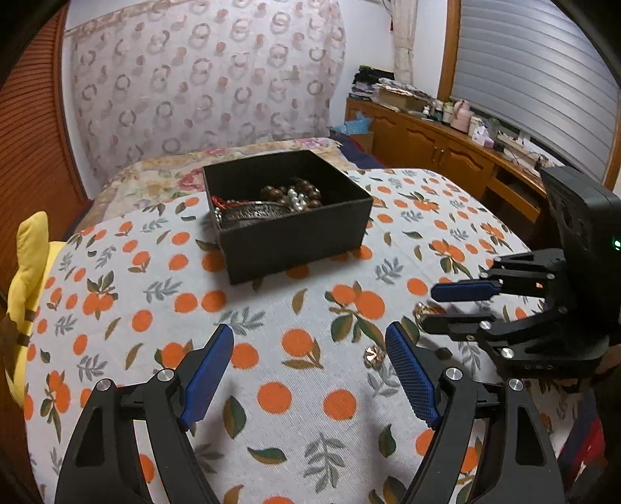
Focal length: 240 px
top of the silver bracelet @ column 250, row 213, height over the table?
Its top is 64 millimeters up.
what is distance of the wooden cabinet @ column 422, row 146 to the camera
Looks like 1329 millimeters.
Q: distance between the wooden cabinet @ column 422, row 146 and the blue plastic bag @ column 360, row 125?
It comes to 574 millimeters.
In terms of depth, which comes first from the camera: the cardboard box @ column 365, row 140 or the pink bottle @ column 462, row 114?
Closer: the pink bottle
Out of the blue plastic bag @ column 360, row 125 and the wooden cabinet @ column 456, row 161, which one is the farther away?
That's the blue plastic bag.
